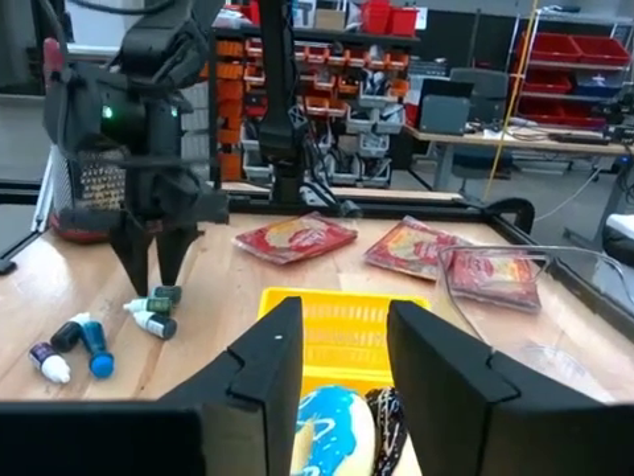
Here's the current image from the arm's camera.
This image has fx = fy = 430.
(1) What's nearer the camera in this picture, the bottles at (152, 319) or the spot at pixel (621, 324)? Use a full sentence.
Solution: Looking at the bottles at (152, 319) and the spot at pixel (621, 324), the camera sits closer to the bottles at (152, 319).
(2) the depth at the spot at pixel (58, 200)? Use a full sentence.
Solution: The depth at the spot at pixel (58, 200) is 22.4 in.
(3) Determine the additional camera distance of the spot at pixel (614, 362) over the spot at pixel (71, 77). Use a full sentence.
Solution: The distance from the camera to the spot at pixel (614, 362) exceeds that to the spot at pixel (71, 77) by 3.7 in.
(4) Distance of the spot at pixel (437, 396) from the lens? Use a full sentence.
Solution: The camera is separated from the spot at pixel (437, 396) by 3.0 in.
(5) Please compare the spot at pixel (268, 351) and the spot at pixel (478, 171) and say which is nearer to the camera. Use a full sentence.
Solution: Between the spot at pixel (268, 351) and the spot at pixel (478, 171), the one more in the foreground is the spot at pixel (268, 351).
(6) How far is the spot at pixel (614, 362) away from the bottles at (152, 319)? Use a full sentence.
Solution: From the spot at pixel (614, 362) to the bottles at (152, 319) it is 17.9 in.
